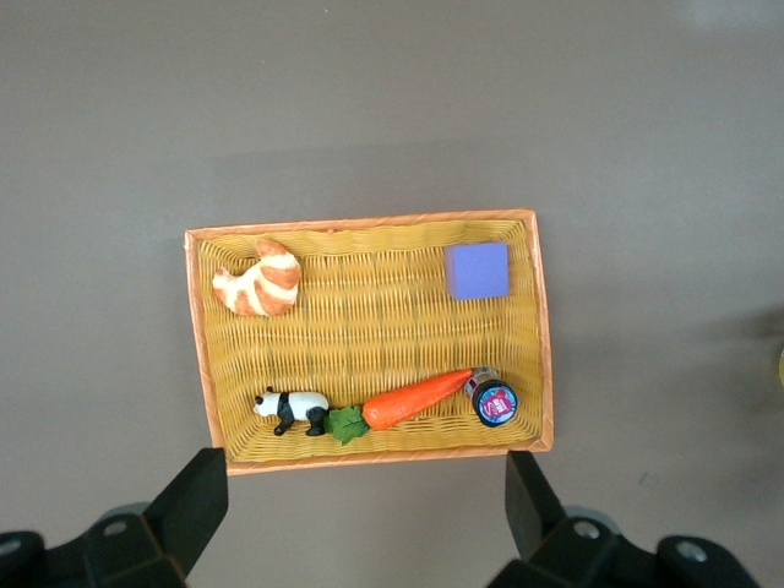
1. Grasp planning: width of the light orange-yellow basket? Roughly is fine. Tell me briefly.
For the light orange-yellow basket, the width is 0.28 meters.
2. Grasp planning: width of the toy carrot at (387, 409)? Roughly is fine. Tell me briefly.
For the toy carrot at (387, 409), the width is 0.04 meters.
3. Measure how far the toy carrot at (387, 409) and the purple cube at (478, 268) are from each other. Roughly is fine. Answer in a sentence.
Measured point to point, the toy carrot at (387, 409) and the purple cube at (478, 268) are 0.20 meters apart.
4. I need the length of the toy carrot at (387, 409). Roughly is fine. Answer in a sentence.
Lengthwise, the toy carrot at (387, 409) comes in at around 0.17 meters.
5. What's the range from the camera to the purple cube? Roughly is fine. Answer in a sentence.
The purple cube appears at a camera distance of 0.54 meters.
